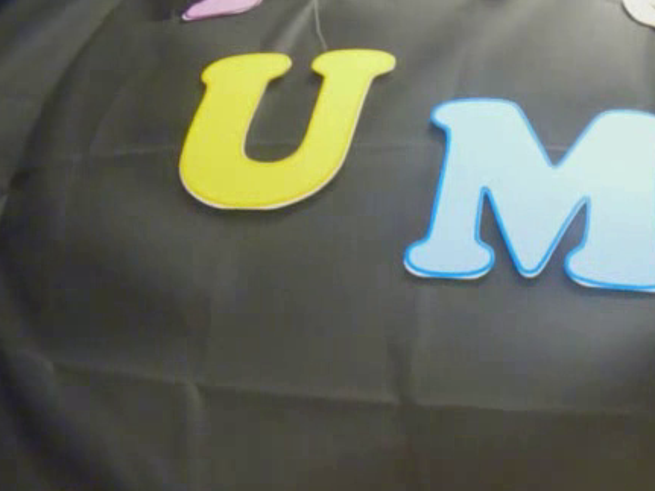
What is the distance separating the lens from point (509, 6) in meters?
0.814

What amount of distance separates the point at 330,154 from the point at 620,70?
0.534 m

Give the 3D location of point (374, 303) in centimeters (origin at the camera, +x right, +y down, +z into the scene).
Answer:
(7.1, 9.7, 72.3)

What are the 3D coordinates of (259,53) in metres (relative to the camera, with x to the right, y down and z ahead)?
(-0.180, -0.414, 0.884)

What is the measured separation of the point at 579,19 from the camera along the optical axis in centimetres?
77.7

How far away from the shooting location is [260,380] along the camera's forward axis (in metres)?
0.733

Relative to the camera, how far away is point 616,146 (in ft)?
2.279

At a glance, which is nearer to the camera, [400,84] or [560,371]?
[560,371]

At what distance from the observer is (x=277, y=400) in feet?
2.366

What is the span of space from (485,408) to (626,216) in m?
0.412

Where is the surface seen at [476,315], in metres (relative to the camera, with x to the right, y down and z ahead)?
(0.218, 0.116, 0.681)

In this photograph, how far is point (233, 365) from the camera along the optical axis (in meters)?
0.749

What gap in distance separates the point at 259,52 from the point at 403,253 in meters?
0.550

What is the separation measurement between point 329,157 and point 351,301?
0.270 metres

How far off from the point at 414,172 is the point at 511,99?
219 mm

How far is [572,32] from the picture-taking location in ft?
2.533

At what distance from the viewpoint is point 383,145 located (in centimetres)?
78.5

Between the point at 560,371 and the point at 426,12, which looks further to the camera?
the point at 426,12

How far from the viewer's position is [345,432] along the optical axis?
685mm

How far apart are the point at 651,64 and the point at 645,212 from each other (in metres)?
0.355
